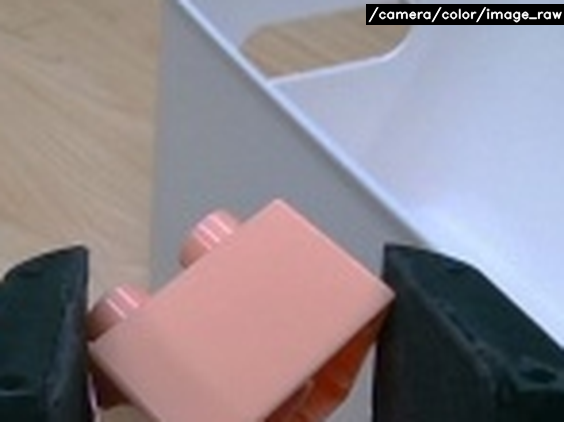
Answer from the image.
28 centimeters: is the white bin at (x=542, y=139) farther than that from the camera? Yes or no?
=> Yes.
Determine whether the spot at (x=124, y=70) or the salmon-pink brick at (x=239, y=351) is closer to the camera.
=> The salmon-pink brick at (x=239, y=351).
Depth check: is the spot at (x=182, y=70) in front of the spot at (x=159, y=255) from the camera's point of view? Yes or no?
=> Yes.
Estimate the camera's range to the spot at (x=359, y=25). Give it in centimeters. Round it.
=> 57 centimeters.
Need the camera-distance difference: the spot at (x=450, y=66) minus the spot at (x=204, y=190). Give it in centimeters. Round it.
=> 12 centimeters.
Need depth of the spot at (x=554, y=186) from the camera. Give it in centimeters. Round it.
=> 36 centimeters.
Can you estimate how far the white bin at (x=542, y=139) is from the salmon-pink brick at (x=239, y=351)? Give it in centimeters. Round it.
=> 30 centimeters.
